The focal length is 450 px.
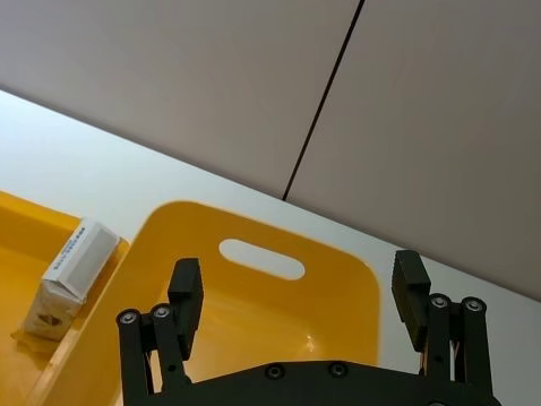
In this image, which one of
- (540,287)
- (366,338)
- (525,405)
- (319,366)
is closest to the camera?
(319,366)

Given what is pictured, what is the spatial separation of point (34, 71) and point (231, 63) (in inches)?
9.92

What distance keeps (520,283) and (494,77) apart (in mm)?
272

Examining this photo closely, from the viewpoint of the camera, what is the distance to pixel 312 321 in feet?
1.433

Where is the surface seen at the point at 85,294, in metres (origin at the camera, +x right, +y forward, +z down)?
(-0.133, 0.317, 0.066)

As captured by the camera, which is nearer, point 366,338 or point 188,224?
point 366,338

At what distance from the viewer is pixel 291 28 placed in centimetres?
37.4

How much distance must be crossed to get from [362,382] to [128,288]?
26.4cm

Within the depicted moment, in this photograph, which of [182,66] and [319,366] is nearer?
[319,366]

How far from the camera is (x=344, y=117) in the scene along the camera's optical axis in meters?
0.417

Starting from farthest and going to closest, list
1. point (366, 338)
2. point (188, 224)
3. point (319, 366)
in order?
point (188, 224), point (366, 338), point (319, 366)

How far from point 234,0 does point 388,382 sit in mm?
342

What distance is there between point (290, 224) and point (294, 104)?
5.41 inches

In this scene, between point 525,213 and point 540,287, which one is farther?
point 540,287

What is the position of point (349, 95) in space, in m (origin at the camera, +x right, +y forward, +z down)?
(0.070, 0.399, -0.095)

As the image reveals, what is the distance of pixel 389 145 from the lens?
0.422 metres

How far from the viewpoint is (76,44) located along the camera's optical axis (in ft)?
1.525

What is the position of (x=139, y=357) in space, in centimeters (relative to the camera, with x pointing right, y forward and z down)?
(-4.2, 14.1, 5.0)

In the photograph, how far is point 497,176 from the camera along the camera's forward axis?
0.407 m

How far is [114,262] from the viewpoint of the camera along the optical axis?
1.159 feet

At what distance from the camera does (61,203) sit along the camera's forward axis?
46.8 centimetres

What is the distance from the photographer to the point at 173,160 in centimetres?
53.2

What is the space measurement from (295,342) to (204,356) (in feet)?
0.299
